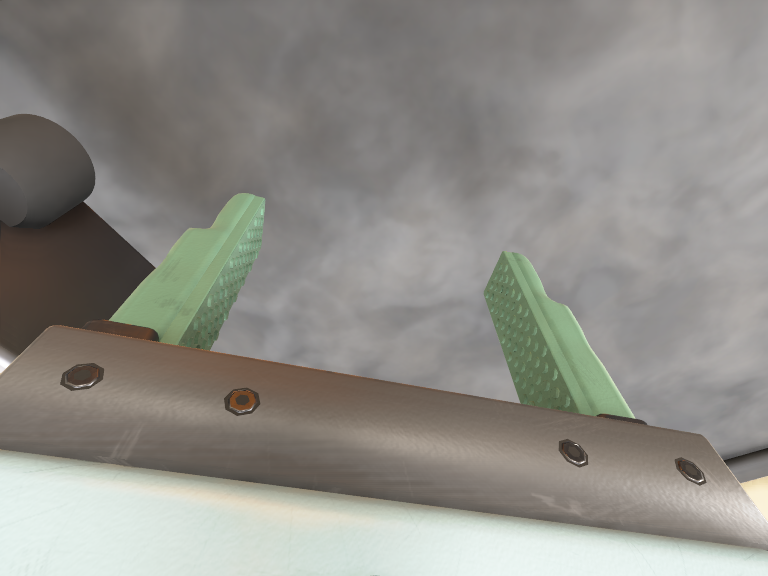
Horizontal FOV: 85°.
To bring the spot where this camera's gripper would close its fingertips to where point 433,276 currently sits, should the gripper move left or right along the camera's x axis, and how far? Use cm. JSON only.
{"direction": "right", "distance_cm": 2.5}

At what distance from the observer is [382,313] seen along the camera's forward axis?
0.218 m

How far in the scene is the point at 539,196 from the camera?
18.2cm

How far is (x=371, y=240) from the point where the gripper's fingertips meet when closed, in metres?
0.043

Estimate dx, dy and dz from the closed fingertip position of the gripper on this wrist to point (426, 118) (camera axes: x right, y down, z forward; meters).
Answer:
(0.017, -0.052, 0.011)

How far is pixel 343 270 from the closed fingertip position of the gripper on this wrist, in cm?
5.5

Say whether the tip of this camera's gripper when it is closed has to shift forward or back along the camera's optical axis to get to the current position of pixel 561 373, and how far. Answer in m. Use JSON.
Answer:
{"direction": "back", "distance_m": 0.050}

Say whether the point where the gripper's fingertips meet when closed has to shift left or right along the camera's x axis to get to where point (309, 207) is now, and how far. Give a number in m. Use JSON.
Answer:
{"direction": "left", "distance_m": 0.032}

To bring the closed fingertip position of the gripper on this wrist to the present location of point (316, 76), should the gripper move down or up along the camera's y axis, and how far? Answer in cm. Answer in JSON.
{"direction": "up", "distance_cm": 6.4}

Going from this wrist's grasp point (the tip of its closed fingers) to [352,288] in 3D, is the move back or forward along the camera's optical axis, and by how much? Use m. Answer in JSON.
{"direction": "forward", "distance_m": 0.057}

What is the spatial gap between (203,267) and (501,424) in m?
0.076

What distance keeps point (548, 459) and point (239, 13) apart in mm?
163

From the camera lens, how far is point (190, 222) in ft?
0.619

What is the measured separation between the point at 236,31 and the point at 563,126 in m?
0.127

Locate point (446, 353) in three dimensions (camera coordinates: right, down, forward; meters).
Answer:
(0.035, 0.037, 0.235)

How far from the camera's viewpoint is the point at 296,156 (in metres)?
0.172

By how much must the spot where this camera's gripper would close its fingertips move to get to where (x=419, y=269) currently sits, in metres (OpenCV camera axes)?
(0.018, 0.005, 0.051)

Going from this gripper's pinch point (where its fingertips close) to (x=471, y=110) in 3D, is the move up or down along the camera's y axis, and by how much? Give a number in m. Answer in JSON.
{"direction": "up", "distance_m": 0.054}

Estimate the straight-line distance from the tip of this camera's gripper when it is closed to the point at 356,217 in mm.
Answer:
41

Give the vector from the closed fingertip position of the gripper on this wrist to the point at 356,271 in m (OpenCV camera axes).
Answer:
(-0.013, 0.006, 0.052)
